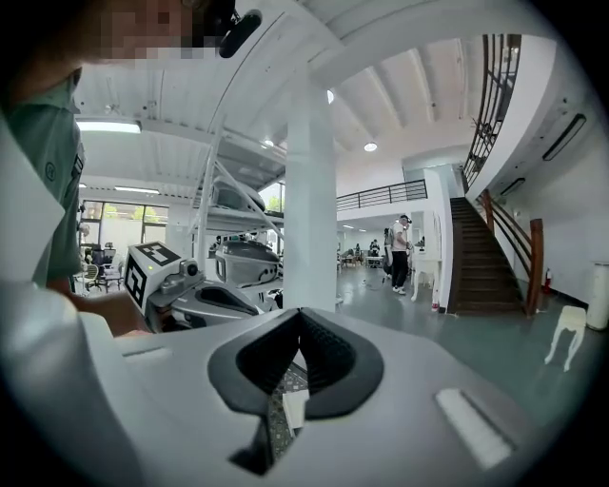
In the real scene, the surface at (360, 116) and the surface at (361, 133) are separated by 0.93m, point to point.
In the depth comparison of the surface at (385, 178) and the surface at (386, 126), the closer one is the surface at (386, 126).
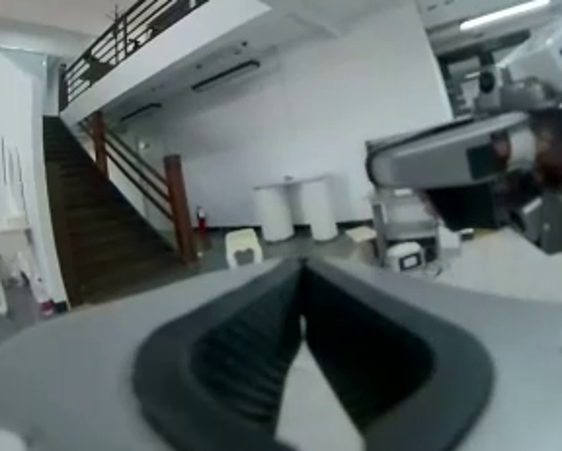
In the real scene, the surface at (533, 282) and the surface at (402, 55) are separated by 2.76m, point to point.
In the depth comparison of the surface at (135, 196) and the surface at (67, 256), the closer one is the surface at (67, 256).
